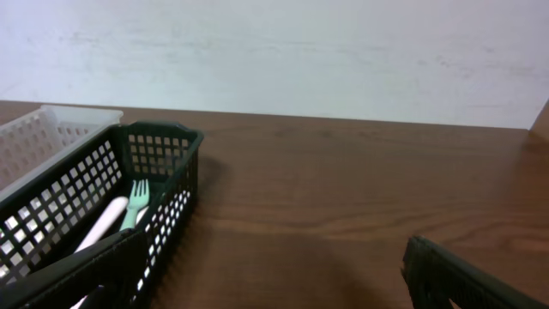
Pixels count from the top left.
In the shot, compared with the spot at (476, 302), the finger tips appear higher.
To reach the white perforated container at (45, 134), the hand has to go left.
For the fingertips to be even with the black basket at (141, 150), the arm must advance 26.8 cm.
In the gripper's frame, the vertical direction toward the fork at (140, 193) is down.
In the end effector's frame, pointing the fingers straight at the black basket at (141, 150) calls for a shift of 17.7 cm to the left and 8.1 cm down.
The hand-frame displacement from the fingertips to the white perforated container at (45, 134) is 31.1 cm to the left, 6.1 cm down and 27.8 cm forward.
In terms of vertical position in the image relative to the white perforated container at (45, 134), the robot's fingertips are further down.
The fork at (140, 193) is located 31.6 cm from the end effector's fingertips.
